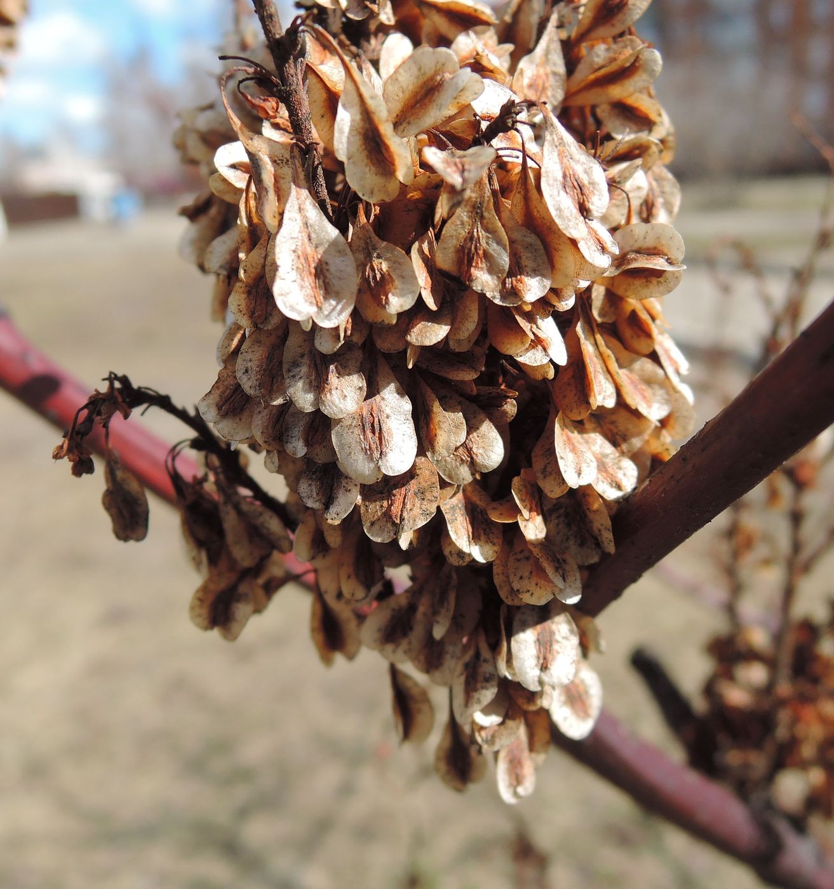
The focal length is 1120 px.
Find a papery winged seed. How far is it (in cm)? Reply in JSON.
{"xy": [366, 137], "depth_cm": 13.1}
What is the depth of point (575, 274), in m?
0.142
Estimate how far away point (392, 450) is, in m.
0.142
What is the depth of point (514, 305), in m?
0.141
